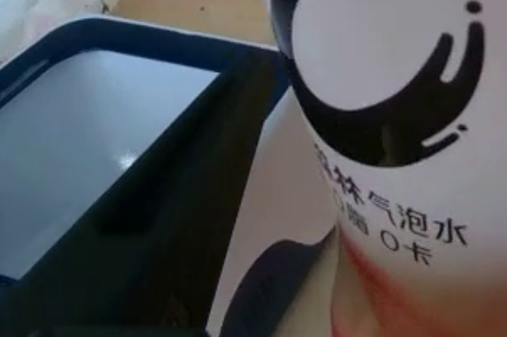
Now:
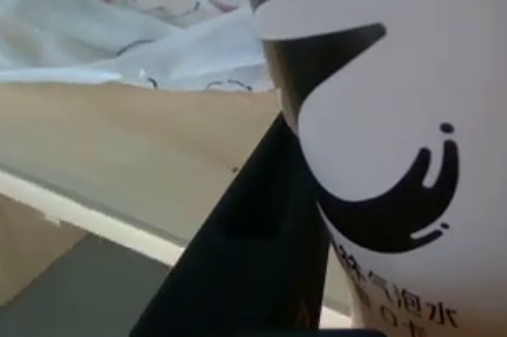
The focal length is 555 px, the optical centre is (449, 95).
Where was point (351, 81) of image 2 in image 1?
moved
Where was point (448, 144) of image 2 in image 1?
moved
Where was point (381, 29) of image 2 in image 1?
moved
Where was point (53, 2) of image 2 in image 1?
out of view
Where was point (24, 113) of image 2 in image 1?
out of view
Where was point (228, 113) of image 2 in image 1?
out of view
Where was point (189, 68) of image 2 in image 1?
out of view
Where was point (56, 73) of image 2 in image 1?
out of view
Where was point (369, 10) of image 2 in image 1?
moved
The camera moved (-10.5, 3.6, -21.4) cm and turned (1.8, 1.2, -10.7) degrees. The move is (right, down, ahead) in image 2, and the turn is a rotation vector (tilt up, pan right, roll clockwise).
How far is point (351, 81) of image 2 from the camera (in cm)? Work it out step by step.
Match in image 1: it moved, so can't triangulate
Estimated depth ≈ 6.6 cm
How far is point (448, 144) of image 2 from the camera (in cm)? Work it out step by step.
Match in image 1: it moved, so can't triangulate
Estimated depth ≈ 6.5 cm
